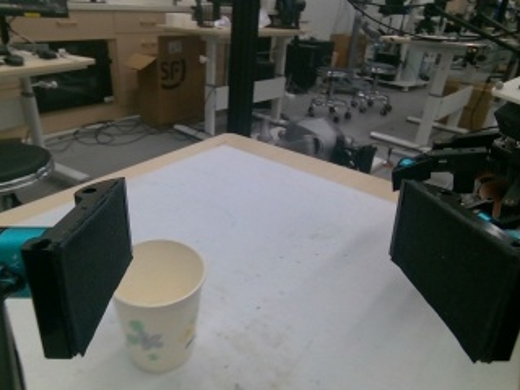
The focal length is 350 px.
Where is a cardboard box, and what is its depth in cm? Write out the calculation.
Pixel: (169, 70)
Opposite edges: (163, 36), (169, 125)
Apparent size = √((169 - 163)² + (125 - 36)²) = 89 px
True size ≈ 60.4 cm
Depth = focal length · true size / apparent size = 350 · 60.4 / 89 = 237.5 cm
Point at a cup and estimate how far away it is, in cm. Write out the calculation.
Pixel: (158, 290)
Opposite edges: (146, 369), (166, 240)
Apparent size = √((166 - 146)² + (369 - 240)²) = 131 px
True size ≈ 9.6 cm
Depth = focal length · true size / apparent size = 350 · 9.6 / 131 = 25.6 cm
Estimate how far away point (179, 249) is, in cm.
27.8
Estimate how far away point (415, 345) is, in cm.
30.0
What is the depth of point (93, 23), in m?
2.369
